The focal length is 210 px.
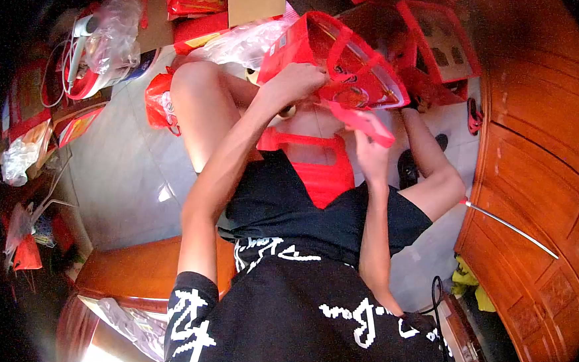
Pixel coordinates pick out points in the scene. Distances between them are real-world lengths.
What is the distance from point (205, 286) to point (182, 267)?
5.4 cm

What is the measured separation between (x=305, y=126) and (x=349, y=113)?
18.07 inches

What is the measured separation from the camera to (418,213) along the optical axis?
0.481 m

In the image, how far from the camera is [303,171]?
57.1cm

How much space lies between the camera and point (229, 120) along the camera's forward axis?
336 mm

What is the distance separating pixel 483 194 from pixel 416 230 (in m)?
1.142

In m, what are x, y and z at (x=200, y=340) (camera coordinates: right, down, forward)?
(-0.096, 0.160, 0.147)

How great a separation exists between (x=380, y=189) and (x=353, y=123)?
5.42 inches

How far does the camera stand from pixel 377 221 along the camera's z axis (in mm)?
377

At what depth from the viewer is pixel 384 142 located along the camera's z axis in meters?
0.351

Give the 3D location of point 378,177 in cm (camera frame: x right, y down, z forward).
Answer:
(16.8, -0.8, 36.3)

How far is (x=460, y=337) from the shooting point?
271.4cm

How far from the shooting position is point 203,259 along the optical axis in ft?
0.830

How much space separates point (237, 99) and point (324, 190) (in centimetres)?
34.6

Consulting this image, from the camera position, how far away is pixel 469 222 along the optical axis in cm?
115.3

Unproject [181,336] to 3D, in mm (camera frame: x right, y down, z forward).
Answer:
(-121, 162, 148)

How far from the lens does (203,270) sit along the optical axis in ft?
0.795

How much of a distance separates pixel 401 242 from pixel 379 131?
0.336 metres
